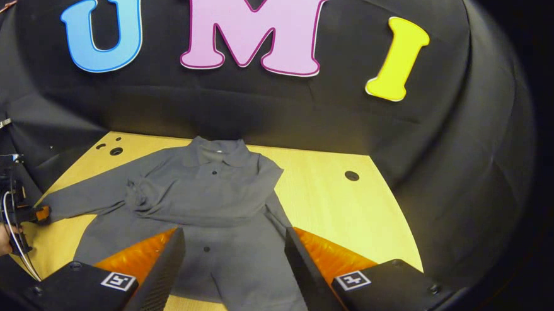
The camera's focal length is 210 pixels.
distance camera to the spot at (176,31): 37.1 centimeters
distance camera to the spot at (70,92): 40.9 centimeters
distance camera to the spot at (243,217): 46.0 centimeters
